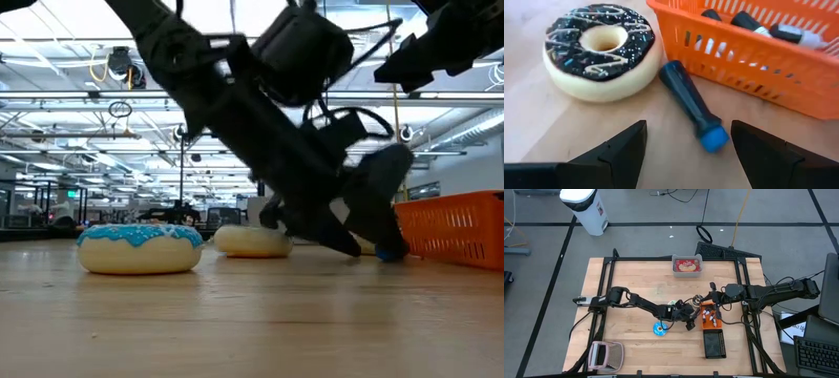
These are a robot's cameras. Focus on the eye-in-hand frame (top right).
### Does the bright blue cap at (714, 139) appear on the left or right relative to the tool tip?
right

